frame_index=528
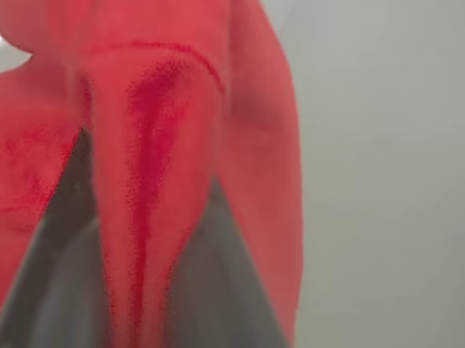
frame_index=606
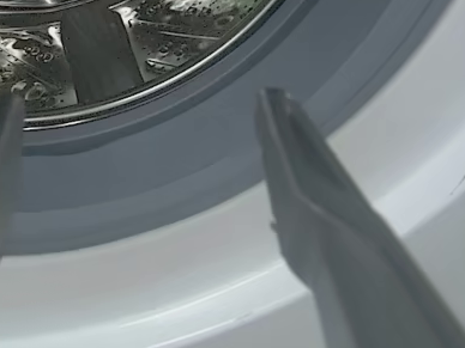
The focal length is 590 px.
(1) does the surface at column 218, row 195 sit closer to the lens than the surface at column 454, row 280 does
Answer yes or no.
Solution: yes
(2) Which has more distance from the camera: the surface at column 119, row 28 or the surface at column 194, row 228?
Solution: Of the surface at column 194, row 228 and the surface at column 119, row 28, the one sitting further away is the surface at column 119, row 28.
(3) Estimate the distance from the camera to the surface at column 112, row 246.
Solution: Along the camera's viewing axis, the surface at column 112, row 246 is 306 mm out.
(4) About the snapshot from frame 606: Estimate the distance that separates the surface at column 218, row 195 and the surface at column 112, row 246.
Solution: distance from the surface at column 218, row 195 to the surface at column 112, row 246 is roughly 61 mm
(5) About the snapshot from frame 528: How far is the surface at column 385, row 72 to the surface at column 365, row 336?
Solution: The segment joining the surface at column 385, row 72 and the surface at column 365, row 336 has a length of 283 mm.
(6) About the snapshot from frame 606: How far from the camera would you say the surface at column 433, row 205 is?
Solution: From the lens, the surface at column 433, row 205 is about 337 mm away.
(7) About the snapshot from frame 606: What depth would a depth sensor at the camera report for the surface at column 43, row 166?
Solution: Along the camera's viewing axis, the surface at column 43, row 166 is 299 mm out.
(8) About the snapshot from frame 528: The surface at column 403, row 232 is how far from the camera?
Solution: From the look of it, the surface at column 403, row 232 is 571 mm from the camera.
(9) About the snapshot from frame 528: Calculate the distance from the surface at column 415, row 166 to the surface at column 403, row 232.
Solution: Going straight from the surface at column 415, row 166 to the surface at column 403, row 232 covers 74 mm.
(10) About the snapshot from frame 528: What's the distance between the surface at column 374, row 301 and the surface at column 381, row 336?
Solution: The surface at column 374, row 301 and the surface at column 381, row 336 are 29 mm apart.
